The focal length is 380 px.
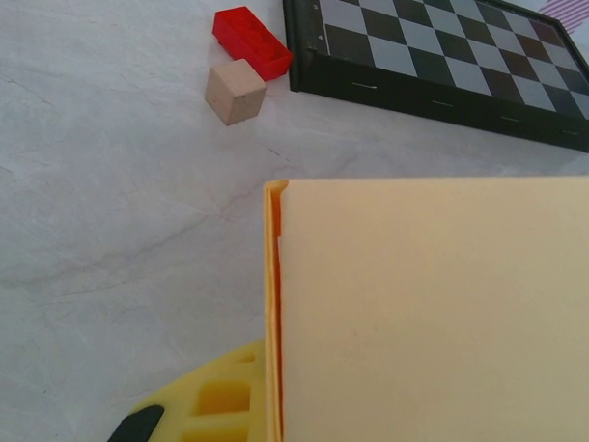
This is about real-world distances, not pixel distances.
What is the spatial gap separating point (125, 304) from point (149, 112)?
0.443ft

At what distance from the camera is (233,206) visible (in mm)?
245

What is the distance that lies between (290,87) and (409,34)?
5.00 inches

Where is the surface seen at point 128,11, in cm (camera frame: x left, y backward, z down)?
(13.3, -29.9, -16.9)

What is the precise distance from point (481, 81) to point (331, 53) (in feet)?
0.50

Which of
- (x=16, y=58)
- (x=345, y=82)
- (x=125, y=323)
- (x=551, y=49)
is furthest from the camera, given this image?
(x=551, y=49)

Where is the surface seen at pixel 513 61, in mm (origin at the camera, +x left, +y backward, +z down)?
(-223, -385, -163)

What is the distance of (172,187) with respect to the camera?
237 mm

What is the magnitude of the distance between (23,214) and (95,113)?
0.08 m

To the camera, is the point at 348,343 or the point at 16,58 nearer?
the point at 348,343

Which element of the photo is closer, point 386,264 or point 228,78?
point 386,264

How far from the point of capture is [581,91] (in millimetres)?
405

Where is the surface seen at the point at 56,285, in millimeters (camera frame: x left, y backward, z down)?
(121, -190, 33)

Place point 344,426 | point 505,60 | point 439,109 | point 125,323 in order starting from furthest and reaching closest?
point 505,60 > point 439,109 > point 125,323 > point 344,426

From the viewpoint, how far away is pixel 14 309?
0.18 m

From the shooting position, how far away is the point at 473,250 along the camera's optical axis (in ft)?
0.18

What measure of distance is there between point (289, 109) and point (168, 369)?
0.21 metres

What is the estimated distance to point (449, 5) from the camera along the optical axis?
400mm

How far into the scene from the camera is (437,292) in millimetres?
52

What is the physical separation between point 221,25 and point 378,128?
0.15 metres

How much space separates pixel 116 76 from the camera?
10.41 inches

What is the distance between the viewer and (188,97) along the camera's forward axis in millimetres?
277
